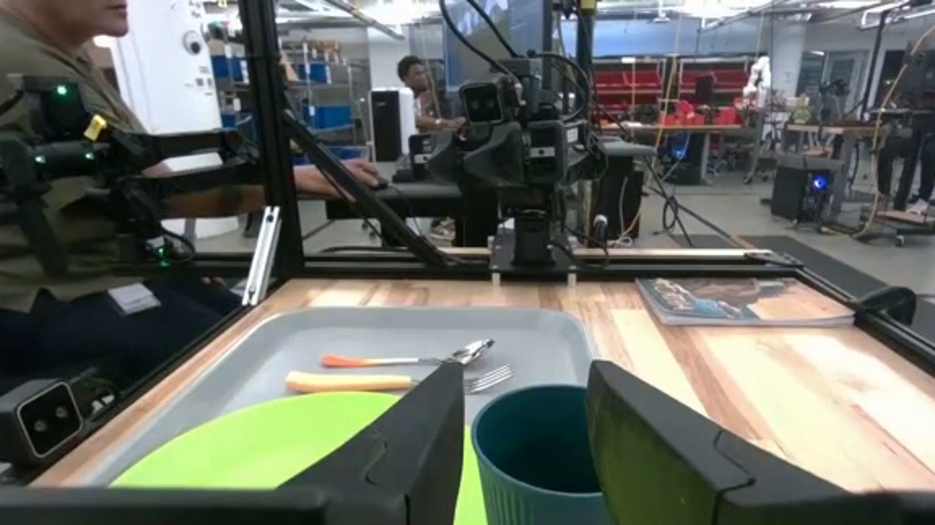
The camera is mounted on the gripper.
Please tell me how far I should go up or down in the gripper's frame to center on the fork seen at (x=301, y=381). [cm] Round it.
17cm down

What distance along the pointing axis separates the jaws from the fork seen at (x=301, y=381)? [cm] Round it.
31cm

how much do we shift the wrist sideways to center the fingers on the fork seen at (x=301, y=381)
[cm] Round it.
16cm to the left

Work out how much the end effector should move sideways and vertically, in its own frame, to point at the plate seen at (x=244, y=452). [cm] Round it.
17cm to the left, 18cm down

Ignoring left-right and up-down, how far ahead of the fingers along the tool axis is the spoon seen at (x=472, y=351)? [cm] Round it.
37cm

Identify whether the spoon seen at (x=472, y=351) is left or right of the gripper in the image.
left

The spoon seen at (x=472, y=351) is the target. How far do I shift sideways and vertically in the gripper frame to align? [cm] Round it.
1cm to the left, 18cm down

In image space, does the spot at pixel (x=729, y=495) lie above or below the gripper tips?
below

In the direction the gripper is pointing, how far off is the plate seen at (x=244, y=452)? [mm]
212mm

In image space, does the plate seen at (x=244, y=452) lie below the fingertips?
yes

